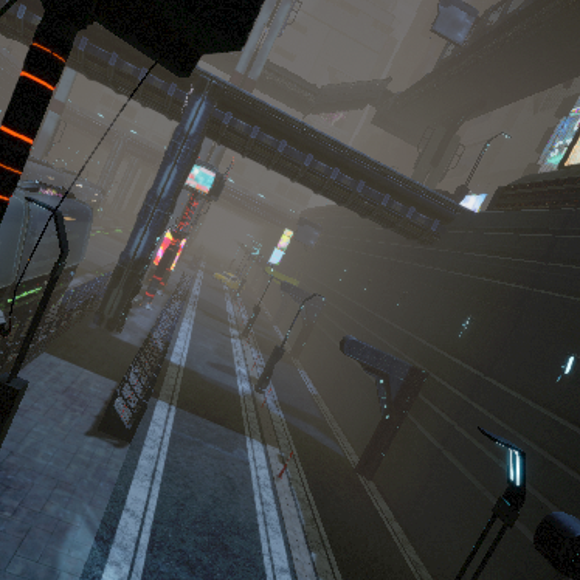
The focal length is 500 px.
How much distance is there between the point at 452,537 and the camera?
14.9 m

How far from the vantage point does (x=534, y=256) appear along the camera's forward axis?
17.3m

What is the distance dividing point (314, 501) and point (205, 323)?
66.7 feet

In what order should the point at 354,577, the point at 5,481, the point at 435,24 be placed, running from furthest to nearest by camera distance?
1. the point at 435,24
2. the point at 354,577
3. the point at 5,481

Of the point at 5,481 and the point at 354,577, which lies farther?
the point at 354,577

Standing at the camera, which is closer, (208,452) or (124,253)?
(208,452)

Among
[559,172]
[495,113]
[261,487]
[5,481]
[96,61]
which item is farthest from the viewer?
[495,113]

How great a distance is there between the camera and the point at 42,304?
8304mm

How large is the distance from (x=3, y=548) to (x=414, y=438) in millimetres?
14308

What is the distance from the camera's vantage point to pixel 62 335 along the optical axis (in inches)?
736

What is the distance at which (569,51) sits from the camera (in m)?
28.8

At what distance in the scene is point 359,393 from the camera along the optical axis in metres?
25.5

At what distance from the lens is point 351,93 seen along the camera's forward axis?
47.3 m

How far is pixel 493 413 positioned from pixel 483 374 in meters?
1.61

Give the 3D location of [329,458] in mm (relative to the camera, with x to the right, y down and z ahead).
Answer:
(1564, 6920, 20238)

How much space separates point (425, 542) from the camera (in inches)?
624

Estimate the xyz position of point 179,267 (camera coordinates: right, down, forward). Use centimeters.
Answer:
(-1329, -260, 5815)

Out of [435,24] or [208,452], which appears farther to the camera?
[435,24]

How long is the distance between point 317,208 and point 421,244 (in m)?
37.2

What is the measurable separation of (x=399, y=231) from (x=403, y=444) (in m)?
10.7

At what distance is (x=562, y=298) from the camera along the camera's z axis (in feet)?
49.6

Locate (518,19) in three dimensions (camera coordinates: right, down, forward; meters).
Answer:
(12.55, -14.95, 29.26)

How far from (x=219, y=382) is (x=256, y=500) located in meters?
9.43
